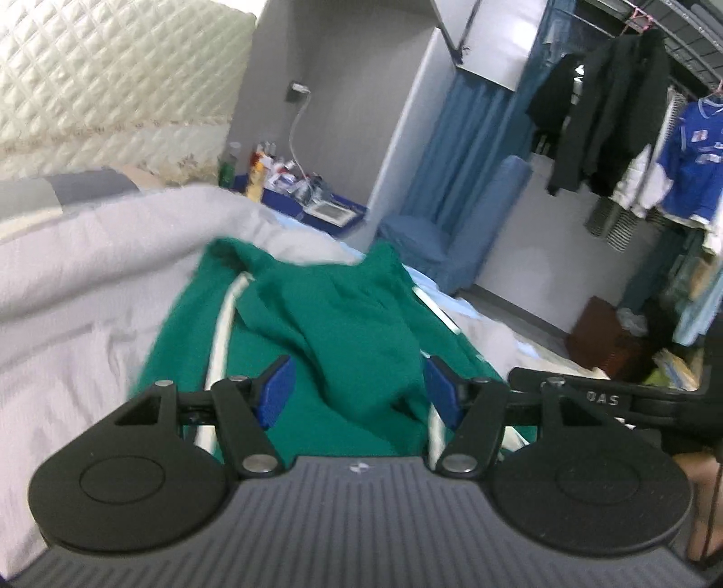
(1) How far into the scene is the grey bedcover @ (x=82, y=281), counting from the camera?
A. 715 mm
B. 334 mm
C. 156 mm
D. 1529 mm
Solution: B
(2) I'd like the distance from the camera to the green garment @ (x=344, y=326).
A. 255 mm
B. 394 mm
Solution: B
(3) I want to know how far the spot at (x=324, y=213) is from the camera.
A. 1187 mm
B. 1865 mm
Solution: A
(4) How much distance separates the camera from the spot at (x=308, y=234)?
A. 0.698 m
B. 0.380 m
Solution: A
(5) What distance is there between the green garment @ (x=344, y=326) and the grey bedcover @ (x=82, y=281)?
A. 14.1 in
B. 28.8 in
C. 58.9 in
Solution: A
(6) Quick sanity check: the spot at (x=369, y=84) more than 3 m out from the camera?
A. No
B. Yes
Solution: A
